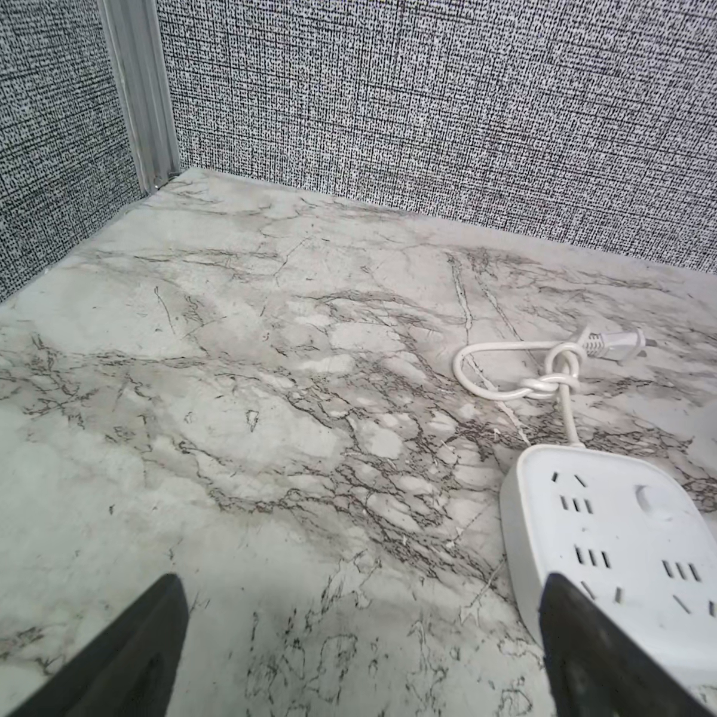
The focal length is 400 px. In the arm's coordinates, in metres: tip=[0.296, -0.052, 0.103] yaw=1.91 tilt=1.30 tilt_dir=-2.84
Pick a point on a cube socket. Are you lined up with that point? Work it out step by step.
Cube socket: pixel (624, 545)
Spot straight below the gripper: (322, 699)
Error right in the image ≈ 0.140 m
Error up in the image ≈ 0.051 m
Image right, in the arm's axes = (cos(yaw), sin(yaw)) = (cos(1.91), sin(1.91)) = (-0.333, 0.943)
Image up, in the arm's axes = (-sin(yaw), cos(yaw)) = (-0.943, -0.333)
Move = error right × image right + error up × image up = 0.140 × (-0.333, 0.943) + 0.051 × (-0.943, -0.333) = (-0.095, 0.115) m
Target = tip + move = (0.296, -0.052) + (-0.095, 0.115) = (0.201, 0.063) m
Length of the move = √((-0.095)² + 0.115²) = 0.149 m
Lined up (within 0.02 m)? 0.149 ≥ 0.02, so no
